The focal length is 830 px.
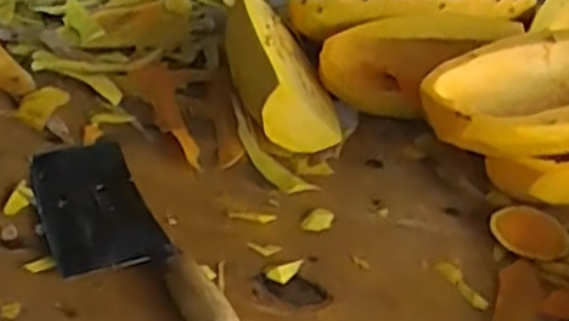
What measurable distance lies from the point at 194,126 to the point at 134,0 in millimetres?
180

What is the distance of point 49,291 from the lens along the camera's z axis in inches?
22.34

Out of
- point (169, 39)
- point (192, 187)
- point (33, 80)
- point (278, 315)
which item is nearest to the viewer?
point (278, 315)

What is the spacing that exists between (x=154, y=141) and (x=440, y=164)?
252 mm

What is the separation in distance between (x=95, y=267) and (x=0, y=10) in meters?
0.333

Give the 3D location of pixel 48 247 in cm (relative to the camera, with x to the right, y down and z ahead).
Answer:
(-17.1, 6.3, 59.9)

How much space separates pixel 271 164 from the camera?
2.323 ft

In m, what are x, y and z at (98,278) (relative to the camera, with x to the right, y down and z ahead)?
(-0.129, 0.082, 0.573)

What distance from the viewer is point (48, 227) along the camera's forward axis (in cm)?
61.5

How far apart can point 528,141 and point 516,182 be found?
0.091 m

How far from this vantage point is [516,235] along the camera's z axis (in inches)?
26.10

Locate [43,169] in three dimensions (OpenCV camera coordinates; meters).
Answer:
(-0.191, 0.007, 0.660)

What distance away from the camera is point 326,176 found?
0.711 metres

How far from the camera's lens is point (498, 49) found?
0.696 meters

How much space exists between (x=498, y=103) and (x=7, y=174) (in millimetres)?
402

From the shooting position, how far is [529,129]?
60.0cm

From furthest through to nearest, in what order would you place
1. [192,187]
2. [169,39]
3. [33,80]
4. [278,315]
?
1. [169,39]
2. [33,80]
3. [192,187]
4. [278,315]

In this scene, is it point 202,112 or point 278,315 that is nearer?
point 278,315

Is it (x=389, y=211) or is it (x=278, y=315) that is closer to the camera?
(x=278, y=315)

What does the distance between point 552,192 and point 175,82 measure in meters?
0.357

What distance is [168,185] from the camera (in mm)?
661

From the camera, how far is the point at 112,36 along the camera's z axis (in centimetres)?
80.4

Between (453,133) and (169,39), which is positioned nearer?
(453,133)
